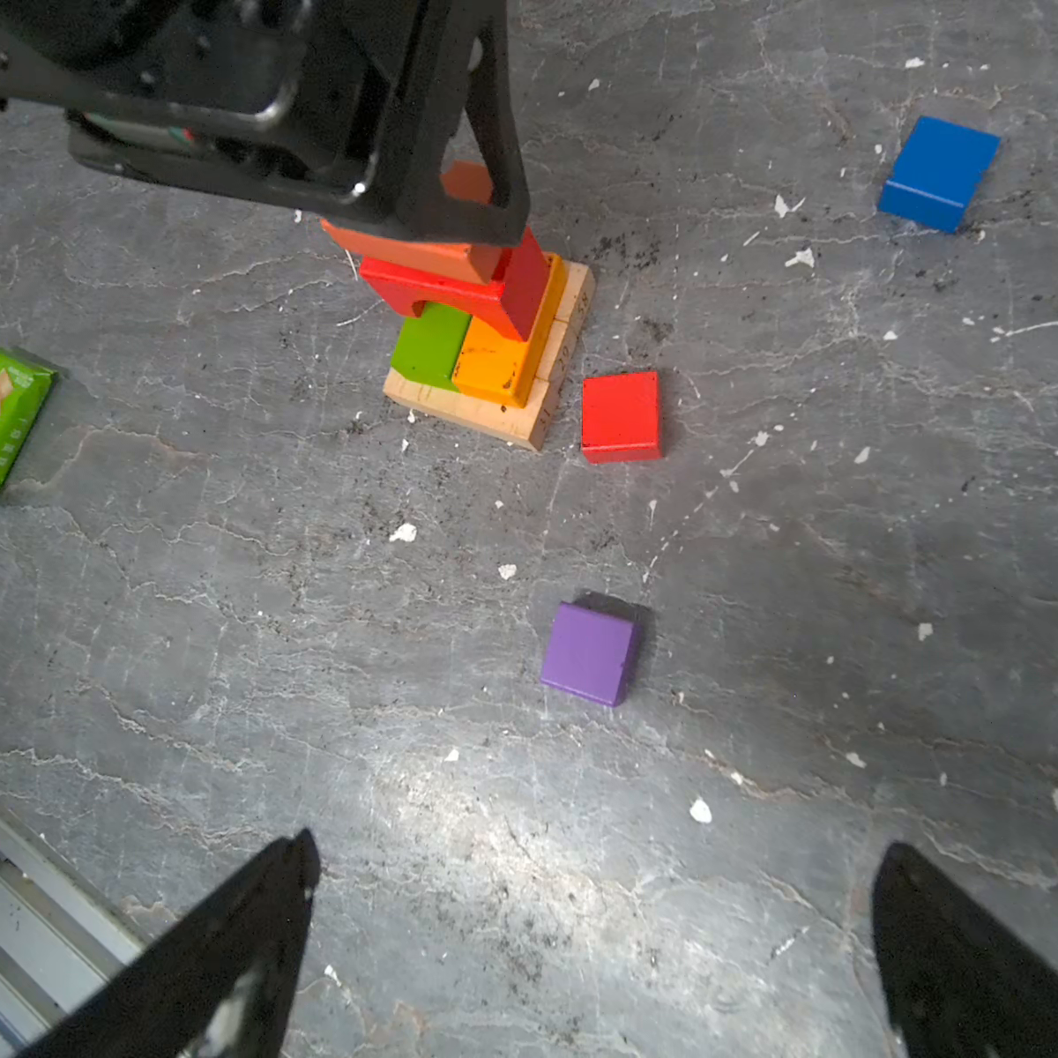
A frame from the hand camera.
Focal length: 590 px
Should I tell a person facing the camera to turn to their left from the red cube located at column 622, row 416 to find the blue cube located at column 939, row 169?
yes
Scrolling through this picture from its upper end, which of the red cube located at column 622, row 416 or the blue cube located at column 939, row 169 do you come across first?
the blue cube
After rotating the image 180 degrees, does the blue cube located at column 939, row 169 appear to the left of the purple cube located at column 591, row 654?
yes
